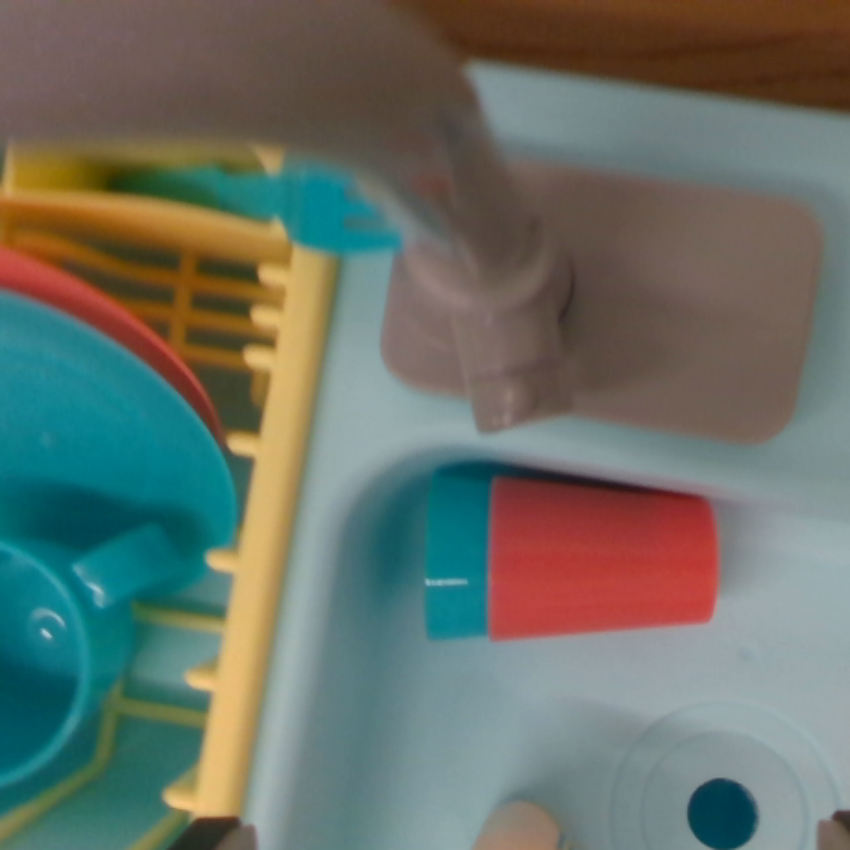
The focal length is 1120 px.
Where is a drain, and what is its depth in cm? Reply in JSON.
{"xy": [721, 810], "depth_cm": 29.5}
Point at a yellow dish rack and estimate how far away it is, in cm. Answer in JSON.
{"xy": [283, 481], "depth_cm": 23.4}
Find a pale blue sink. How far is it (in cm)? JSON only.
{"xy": [366, 740], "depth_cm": 28.8}
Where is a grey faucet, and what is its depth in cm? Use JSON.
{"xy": [486, 278], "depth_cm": 17.7}
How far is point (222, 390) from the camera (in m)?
0.284
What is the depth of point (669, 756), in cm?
29.6
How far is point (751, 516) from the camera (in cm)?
29.1
